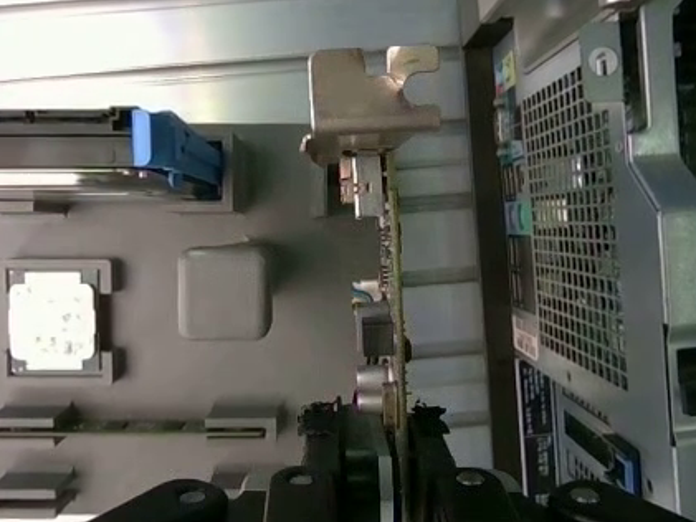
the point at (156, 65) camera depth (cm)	34.3
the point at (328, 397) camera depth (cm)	34.9
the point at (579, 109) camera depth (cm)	23.1
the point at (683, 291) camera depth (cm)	18.5
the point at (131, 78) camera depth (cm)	34.3
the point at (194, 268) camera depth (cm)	20.4
